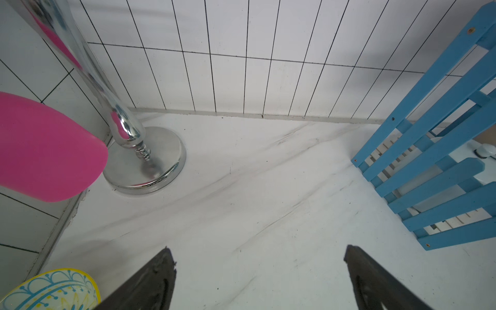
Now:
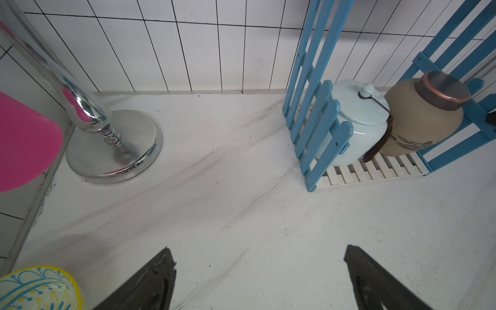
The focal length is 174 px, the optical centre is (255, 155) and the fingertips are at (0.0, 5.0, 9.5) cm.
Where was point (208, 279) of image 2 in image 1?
[215, 303]
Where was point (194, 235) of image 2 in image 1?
[206, 254]
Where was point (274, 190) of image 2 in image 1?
[286, 217]
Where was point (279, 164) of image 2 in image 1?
[293, 192]
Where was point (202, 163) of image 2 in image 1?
[219, 183]
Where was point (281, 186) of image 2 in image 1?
[293, 214]
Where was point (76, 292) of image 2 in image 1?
[96, 297]
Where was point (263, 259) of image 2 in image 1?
[271, 289]
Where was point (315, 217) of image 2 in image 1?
[326, 251]
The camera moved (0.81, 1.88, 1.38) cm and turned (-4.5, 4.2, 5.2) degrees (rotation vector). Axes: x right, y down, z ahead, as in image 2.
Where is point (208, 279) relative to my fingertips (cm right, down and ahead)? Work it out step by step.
In image 1: (215, 303)
Lens distortion: small, but non-square pixels can throw off triangulation
Depth ≈ 24.6 cm
Right of the camera ≈ -6.7 cm
Down from the camera ≈ 16.5 cm
From the fingertips = (right, down, depth) − fingertips = (-6.7, 16.5, 24.6) − (0.0, 5.0, 9.5) = (-6.7, 11.5, 15.1) cm
Is that point where the fingertips would close? no
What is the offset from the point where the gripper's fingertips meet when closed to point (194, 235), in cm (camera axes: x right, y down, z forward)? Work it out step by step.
In image 1: (206, 254)
Lens distortion: small
With the camera's turn undone = (206, 254) rotated by (4.5, -4.2, -5.2) degrees = (203, 243)
Shift in x = 203 − 194 = 9 px, too small to triangulate
Depth ≈ 27.1 cm
Right of the camera ≈ -9.5 cm
Down from the camera ≈ 11.7 cm
From the fingertips = (right, down, depth) − fingertips = (-9.5, 11.7, 27.1) − (0.0, 5.0, 9.5) = (-9.5, 6.7, 17.6) cm
Is that point where the fingertips would close? no
